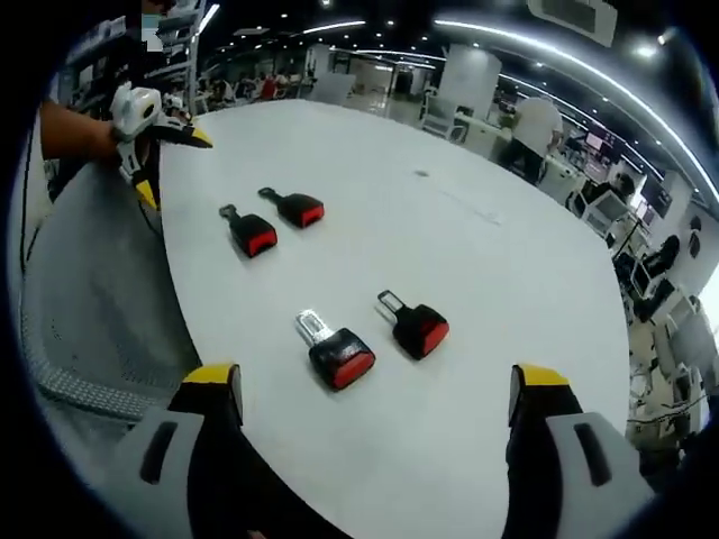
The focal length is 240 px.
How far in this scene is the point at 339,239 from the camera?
384 mm

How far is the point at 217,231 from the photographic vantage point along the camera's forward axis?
1.130 feet

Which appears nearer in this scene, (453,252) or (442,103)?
(453,252)

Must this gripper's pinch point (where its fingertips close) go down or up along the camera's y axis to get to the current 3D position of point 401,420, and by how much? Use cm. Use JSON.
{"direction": "down", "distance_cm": 9.1}

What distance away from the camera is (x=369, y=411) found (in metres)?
0.21

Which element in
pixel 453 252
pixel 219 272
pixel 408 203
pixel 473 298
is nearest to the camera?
pixel 219 272

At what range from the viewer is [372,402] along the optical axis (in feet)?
0.71

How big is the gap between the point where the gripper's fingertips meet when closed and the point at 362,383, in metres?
0.12

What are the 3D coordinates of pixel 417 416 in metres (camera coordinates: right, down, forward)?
(0.053, 0.152, 0.211)

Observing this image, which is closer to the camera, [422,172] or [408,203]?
[408,203]

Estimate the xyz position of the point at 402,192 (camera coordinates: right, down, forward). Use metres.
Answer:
(0.088, -0.189, 0.561)

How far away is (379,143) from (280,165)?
420 millimetres

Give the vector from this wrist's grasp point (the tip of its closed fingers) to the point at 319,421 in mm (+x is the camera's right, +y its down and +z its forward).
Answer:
(-49, 84, 67)

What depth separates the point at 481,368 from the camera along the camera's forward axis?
26.1 centimetres

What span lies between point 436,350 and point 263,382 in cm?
20.1

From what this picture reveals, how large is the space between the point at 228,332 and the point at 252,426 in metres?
0.11

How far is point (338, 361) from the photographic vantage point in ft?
0.70

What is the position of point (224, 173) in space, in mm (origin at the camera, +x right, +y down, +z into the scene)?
(-355, -239, 484)

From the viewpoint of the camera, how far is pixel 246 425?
17.1 cm

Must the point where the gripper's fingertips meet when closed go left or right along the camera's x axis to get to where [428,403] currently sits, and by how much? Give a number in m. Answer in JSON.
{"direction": "right", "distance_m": 0.063}

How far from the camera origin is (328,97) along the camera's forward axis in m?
1.46

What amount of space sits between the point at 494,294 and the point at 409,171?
1.524ft

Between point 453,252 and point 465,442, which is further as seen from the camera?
point 453,252

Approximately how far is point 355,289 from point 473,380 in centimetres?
19.4

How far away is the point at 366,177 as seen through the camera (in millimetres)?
576

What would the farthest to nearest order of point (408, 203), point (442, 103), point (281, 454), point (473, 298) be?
point (442, 103) → point (408, 203) → point (473, 298) → point (281, 454)

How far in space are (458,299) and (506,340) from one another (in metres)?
0.10
